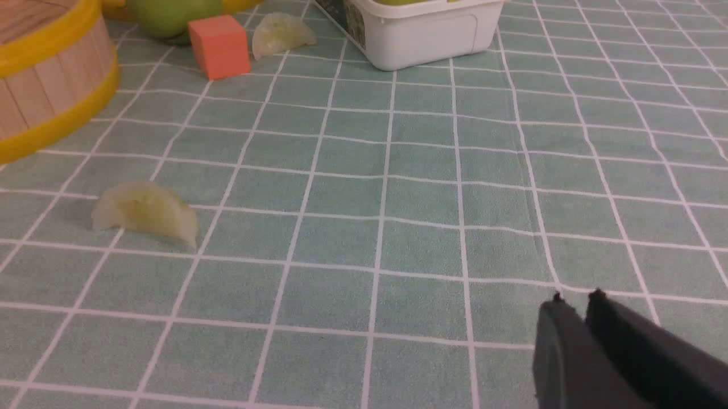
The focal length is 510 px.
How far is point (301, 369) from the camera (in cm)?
23.9
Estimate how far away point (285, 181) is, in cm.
33.6
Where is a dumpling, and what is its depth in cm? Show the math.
Pixel: (145, 211)
Edges: (143, 232), (154, 183)
Size in the image = √((154 − 143)² + (232 − 183)²) = 50 px
True size ≈ 3.0 cm
Distance = focal length × true size ÷ size in the image = 510 × 3.0 ÷ 50 = 30.6 cm
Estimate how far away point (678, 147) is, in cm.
38.2
